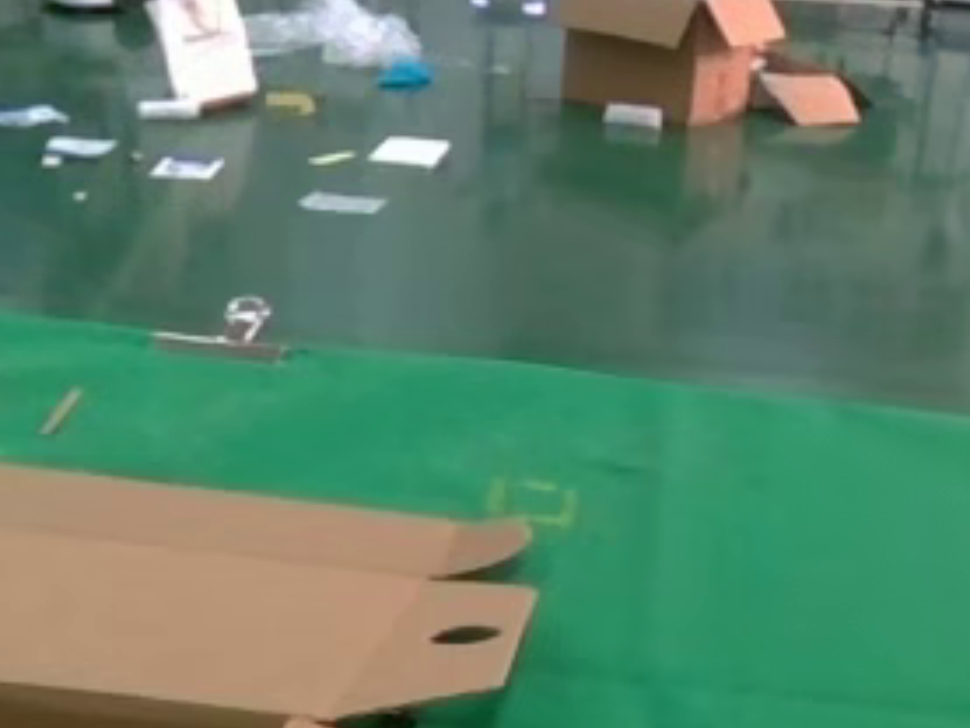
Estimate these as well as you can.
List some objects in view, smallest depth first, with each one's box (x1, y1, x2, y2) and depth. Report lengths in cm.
- metal binder clip: [154, 298, 291, 360]; 78.4 cm
- white paper sheet: [368, 136, 452, 168]; 389.0 cm

